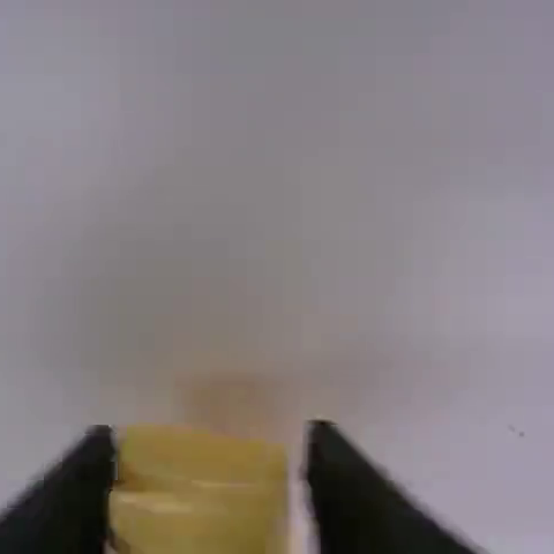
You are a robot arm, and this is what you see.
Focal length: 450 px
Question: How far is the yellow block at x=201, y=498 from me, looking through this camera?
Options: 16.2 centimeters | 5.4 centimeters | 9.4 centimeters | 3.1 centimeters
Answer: 9.4 centimeters

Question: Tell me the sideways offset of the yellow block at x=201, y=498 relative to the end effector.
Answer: Left 0.3 centimeters.

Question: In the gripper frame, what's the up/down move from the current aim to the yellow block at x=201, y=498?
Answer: Down 0.9 centimeters.

